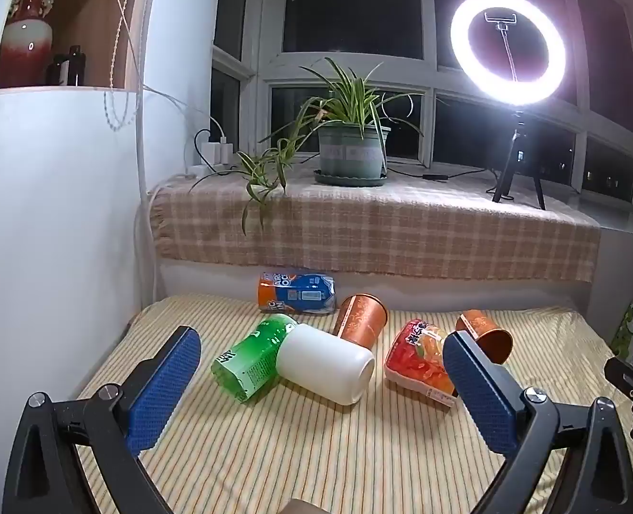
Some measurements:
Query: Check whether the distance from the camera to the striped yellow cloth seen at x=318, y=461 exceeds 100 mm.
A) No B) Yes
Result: B
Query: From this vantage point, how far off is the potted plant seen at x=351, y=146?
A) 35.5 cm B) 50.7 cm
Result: B
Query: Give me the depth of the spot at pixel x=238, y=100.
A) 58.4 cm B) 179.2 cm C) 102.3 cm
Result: C
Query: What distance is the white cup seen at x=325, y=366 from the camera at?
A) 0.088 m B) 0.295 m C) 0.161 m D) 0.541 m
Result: B
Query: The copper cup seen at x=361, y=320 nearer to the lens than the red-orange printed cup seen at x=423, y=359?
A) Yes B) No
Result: B
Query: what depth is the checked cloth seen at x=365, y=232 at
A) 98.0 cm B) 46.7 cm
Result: B
